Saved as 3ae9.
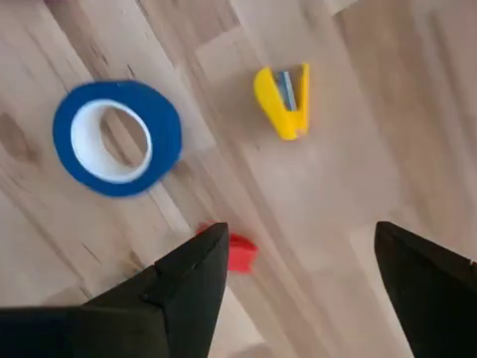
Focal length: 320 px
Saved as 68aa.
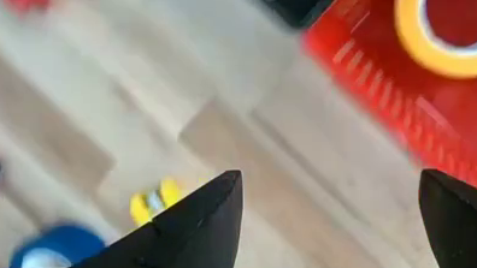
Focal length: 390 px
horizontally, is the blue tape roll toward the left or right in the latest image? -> left
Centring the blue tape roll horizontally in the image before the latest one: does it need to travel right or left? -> right
